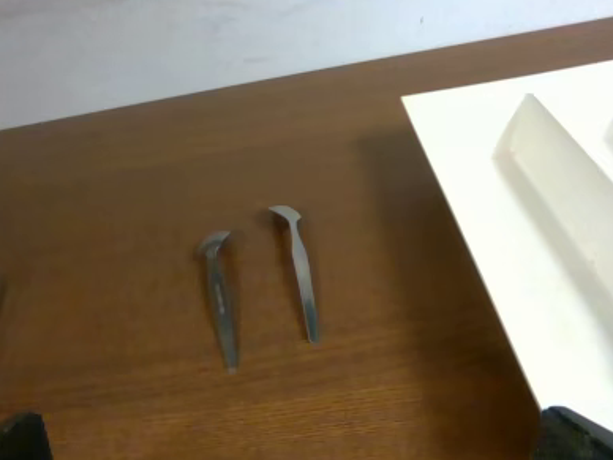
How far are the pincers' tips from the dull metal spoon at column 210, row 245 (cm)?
28.9 cm
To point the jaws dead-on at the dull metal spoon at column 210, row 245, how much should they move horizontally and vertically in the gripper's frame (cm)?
left: 6.2 cm, down: 8.6 cm
